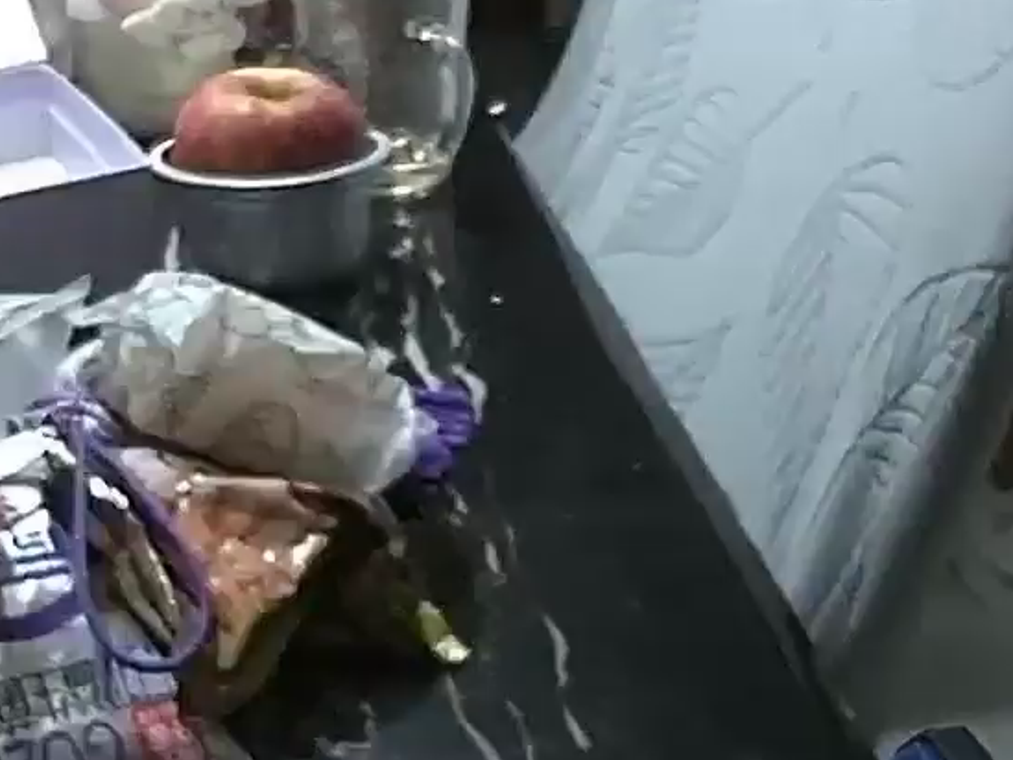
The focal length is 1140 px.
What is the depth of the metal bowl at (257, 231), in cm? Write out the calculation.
Physical span ~ 7.9 cm
Edges: (170, 217), (371, 210)
Apparent span = sqrt((371 - 170)**2 + (217 - 210)**2) = 201 px
Depth = focal length * physical span / apparent span = 1140 * 7.9 / 201 = 44.8 cm
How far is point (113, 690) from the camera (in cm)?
23.3
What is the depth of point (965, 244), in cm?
40.6
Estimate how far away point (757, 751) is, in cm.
24.6
